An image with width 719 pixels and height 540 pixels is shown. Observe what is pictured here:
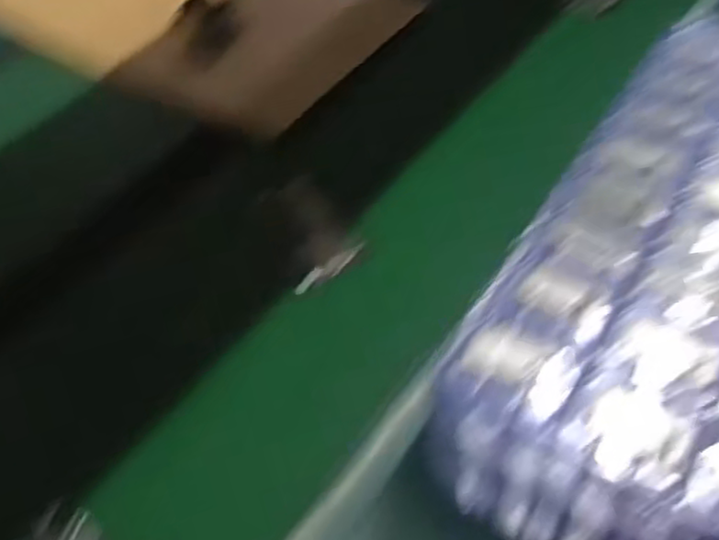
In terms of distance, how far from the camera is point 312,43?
2.677ft

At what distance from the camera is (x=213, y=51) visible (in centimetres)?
82.7

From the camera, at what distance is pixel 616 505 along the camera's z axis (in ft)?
1.141

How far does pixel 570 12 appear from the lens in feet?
2.746

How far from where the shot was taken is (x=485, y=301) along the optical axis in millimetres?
404

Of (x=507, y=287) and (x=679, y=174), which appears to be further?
(x=679, y=174)

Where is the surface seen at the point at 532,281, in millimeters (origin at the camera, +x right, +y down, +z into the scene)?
(102, 6, 417)

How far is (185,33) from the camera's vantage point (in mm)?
854

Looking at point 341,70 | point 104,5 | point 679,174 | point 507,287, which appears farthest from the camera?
point 104,5

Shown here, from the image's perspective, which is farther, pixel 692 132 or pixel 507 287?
pixel 692 132

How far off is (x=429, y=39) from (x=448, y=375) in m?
0.541

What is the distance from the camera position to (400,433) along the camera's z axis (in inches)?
18.47

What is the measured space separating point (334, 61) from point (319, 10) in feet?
0.269

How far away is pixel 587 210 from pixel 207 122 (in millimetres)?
468

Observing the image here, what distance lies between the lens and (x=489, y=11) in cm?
84.5

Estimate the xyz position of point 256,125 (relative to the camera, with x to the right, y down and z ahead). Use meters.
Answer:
(-0.105, -0.154, 0.775)

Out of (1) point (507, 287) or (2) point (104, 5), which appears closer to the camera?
(1) point (507, 287)

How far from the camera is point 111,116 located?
31.42 inches

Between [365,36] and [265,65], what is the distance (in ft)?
0.383

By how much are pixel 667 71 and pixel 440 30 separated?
0.369m

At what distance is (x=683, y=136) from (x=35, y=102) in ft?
2.255

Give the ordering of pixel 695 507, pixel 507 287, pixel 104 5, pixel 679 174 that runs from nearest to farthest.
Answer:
pixel 695 507, pixel 507 287, pixel 679 174, pixel 104 5

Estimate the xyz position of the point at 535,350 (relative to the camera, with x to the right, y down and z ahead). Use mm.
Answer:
(96, 42, 384)
